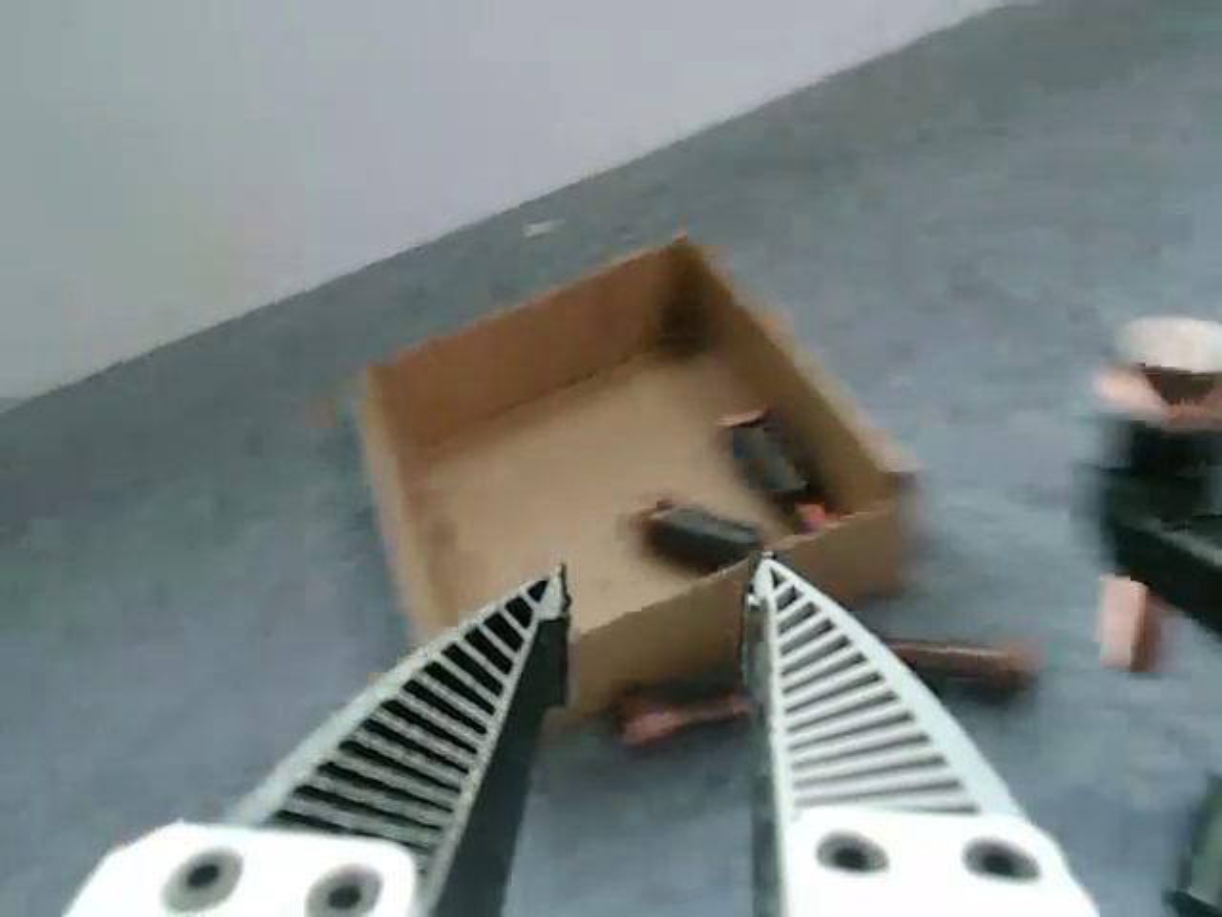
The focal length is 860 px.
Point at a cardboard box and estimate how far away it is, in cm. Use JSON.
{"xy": [537, 425], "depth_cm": 37.2}
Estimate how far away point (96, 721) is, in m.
0.329
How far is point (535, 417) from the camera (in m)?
0.374
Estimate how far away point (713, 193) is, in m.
0.453
